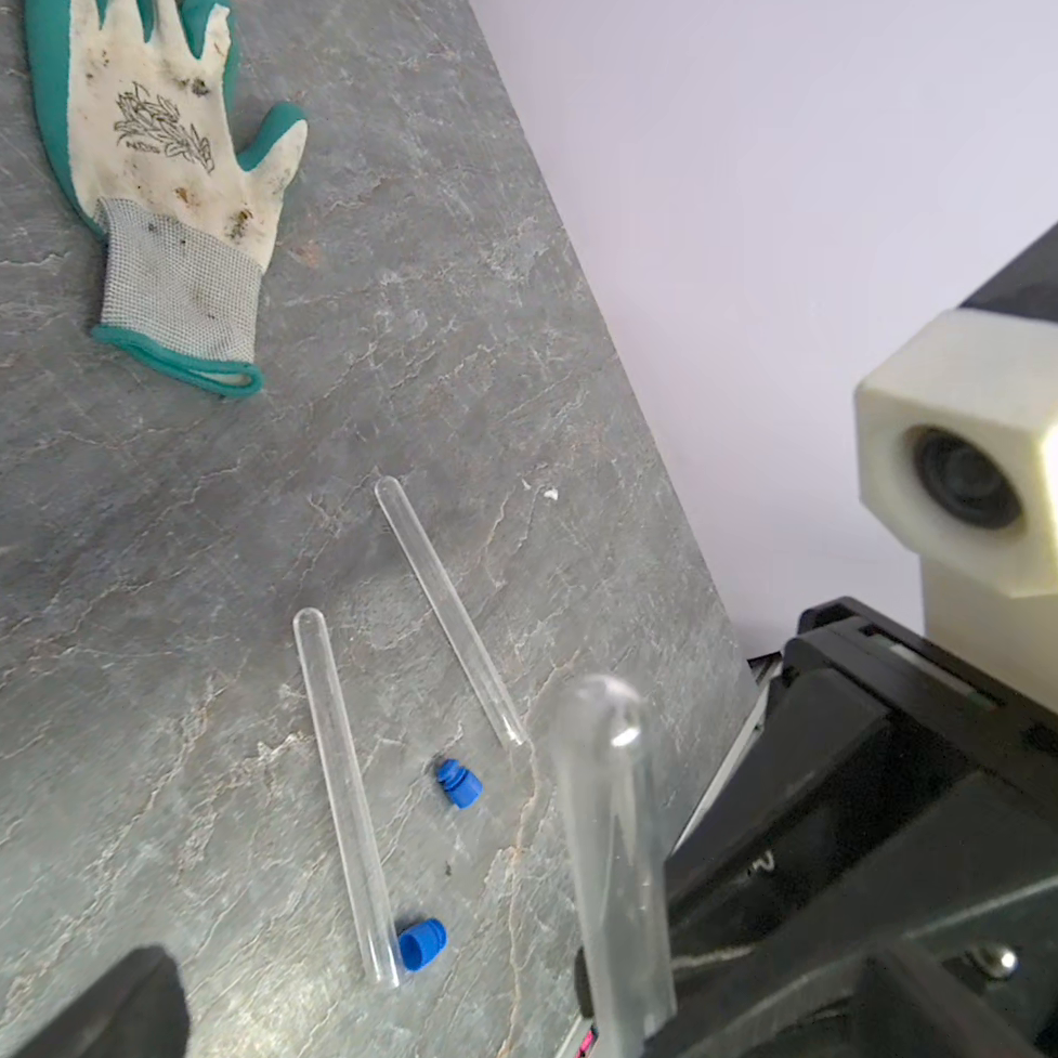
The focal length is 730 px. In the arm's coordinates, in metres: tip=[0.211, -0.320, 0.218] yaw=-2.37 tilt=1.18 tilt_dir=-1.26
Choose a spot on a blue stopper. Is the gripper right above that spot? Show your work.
Blue stopper: pixel (420, 943)
Going straight down, the gripper lands at: (15, 999)
Error right in the picture ≈ 0.143 m
Error up in the picture ≈ 0.020 m
Picture right, in the arm's axes = (cos(yaw), sin(yaw)) = (cos(-2.37), sin(-2.37)) = (-0.717, -0.697)
Picture up, in the arm's axes = (-sin(yaw), cos(yaw)) = (0.697, -0.717)
Move = error right × picture right + error up × picture up = 0.143 × (-0.717, -0.697) + 0.020 × (0.697, -0.717) = (-0.089, -0.114) m
New position = tip + move = (0.211, -0.320) + (-0.089, -0.114) = (0.122, -0.434) m
Distance to move = √((-0.089)² + (-0.114)²) = 0.145 m
Lined up (within 0.02 m)? 0.145 ≥ 0.02, so no
